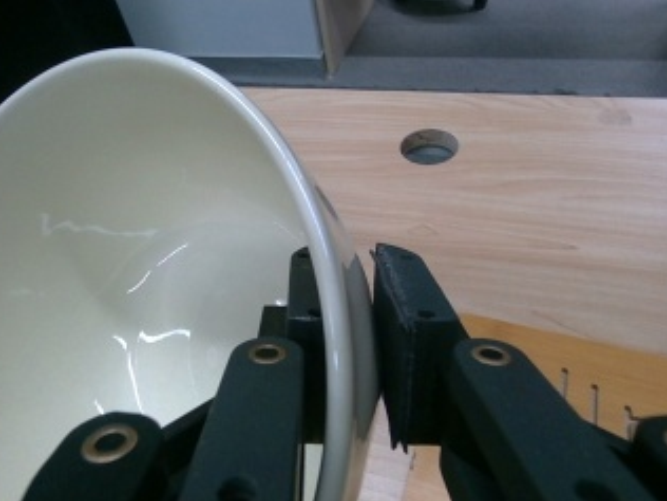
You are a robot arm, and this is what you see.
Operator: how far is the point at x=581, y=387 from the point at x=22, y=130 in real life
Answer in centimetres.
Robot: Approximately 28.2 cm.
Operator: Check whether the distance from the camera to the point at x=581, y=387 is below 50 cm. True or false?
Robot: True.
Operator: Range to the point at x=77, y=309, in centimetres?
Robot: Approximately 17.2 cm.
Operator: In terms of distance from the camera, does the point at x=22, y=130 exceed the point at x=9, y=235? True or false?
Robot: False.
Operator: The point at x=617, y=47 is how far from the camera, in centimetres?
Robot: Approximately 146.8 cm.
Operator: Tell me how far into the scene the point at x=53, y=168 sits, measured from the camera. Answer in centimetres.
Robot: Approximately 15.5 cm.
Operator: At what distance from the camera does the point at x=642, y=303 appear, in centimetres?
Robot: Approximately 28.3 cm.
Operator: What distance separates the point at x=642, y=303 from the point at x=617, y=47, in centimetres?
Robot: Approximately 153.1 cm.
